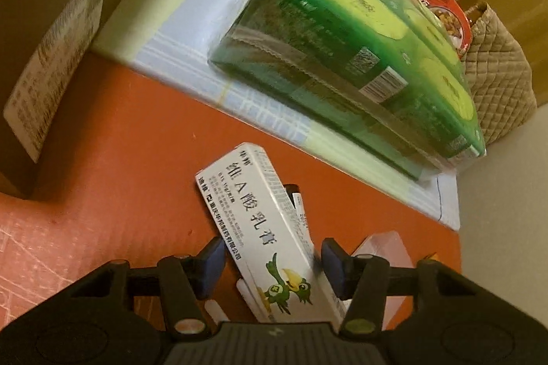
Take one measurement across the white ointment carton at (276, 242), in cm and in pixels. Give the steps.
Actual size ≈ 4.1 cm
Edge pixels: (236, 263), (305, 228)
Apparent size = √((305 - 236)² + (263 - 228)²) = 77 px
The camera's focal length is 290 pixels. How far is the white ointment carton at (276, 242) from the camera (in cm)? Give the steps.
Depth = focal length × actual size / apparent size = 290 × 4.1 / 77 = 15.4 cm
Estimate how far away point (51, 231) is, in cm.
12.1
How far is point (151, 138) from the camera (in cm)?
17.2
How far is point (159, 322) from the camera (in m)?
0.14
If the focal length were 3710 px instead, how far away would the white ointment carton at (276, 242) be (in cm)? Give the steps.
Depth = focal length × actual size / apparent size = 3710 × 4.1 / 77 = 197.5 cm
